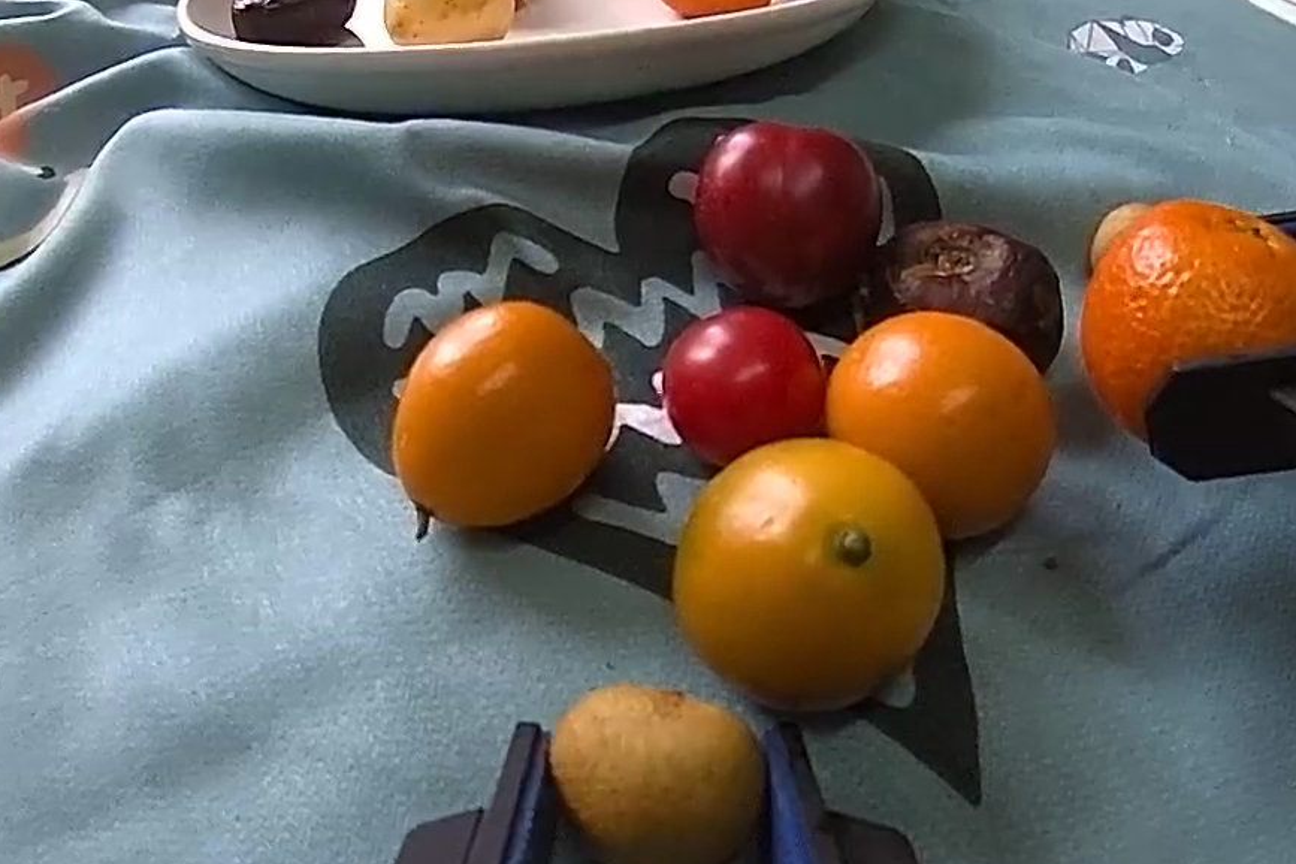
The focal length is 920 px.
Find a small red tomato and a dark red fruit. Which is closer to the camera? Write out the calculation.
Small red tomato: at (739, 377), depth ≈ 15.0 cm
Dark red fruit: at (788, 202), depth ≈ 17.1 cm
Compare the depths: 15.0 < 17.1
Answer: small red tomato
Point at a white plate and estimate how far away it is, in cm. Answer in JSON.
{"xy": [589, 41], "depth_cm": 19.8}
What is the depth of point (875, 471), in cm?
11.7
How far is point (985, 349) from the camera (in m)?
0.141
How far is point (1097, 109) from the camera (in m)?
0.249
